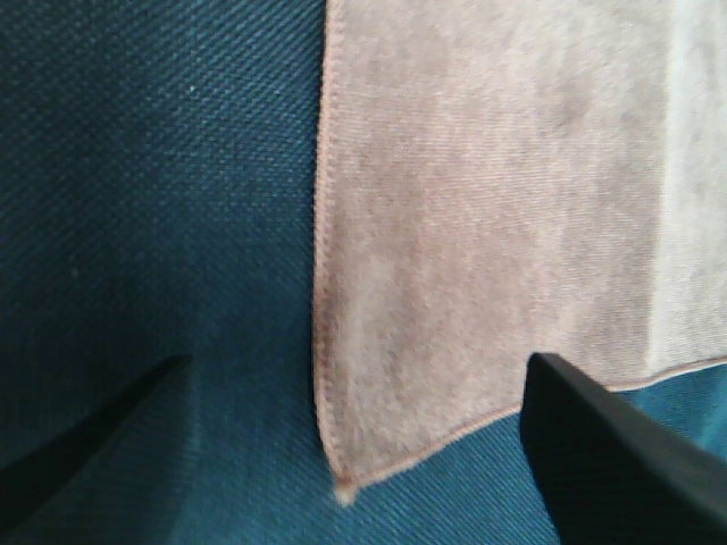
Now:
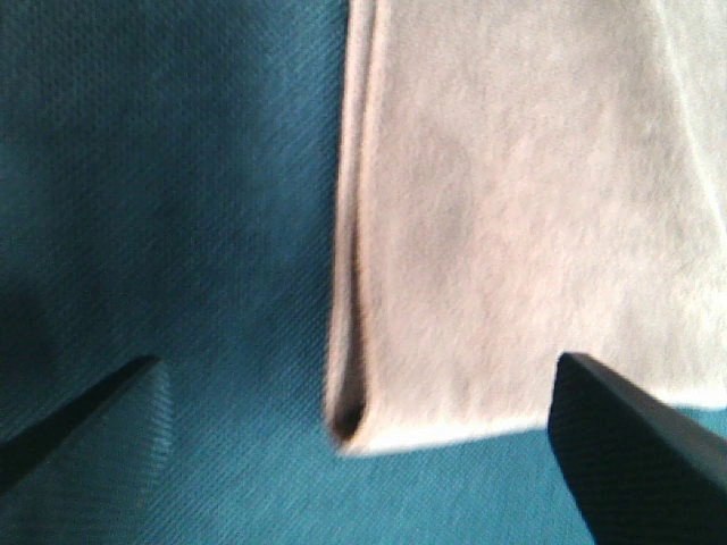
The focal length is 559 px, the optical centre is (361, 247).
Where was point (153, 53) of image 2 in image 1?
out of view
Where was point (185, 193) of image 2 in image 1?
out of view
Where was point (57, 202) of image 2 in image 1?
out of view
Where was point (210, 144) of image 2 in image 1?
out of view
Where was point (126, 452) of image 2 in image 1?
on the gripper
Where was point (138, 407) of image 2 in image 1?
on the gripper
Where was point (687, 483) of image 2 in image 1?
on the gripper
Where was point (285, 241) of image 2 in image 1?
out of view
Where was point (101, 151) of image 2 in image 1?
out of view
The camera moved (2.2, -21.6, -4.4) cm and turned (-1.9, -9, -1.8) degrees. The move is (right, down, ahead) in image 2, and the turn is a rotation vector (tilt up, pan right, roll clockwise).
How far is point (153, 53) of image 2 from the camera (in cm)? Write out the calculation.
Match in image 1: out of view, so can't triangulate
Estimated depth ~ 12.0 cm
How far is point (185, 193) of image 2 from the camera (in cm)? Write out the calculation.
Match in image 1: out of view, so can't triangulate
Estimated depth ~ 12.7 cm
